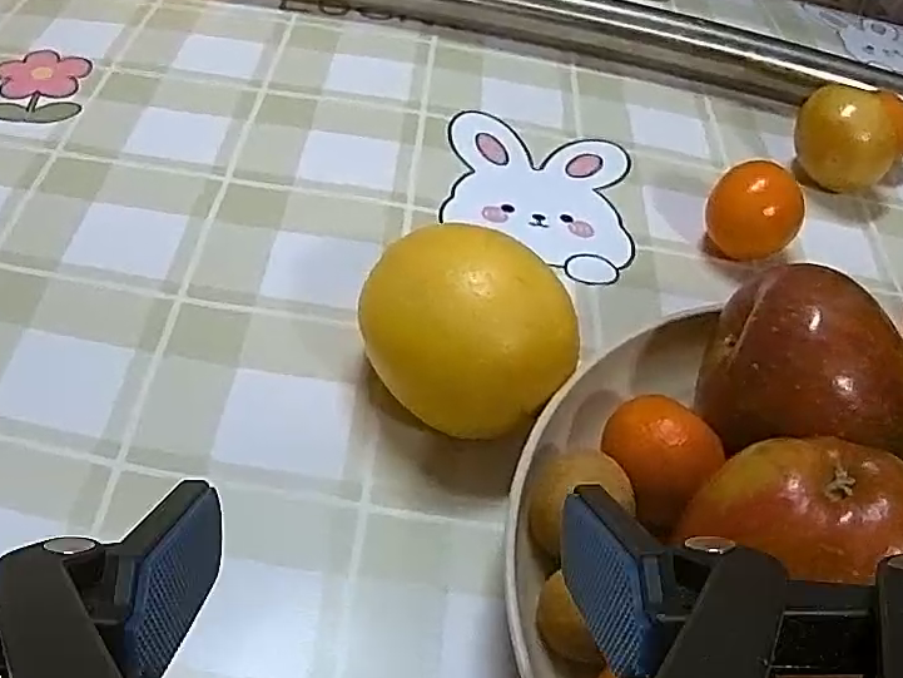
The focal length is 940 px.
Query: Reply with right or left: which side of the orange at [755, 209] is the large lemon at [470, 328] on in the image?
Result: Left
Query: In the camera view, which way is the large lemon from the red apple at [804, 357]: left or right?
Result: Left
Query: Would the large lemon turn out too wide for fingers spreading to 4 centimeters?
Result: Yep
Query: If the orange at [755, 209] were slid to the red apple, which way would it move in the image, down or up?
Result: Down
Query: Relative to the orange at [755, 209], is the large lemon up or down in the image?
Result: Down
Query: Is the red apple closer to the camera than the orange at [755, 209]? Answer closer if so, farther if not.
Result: Closer
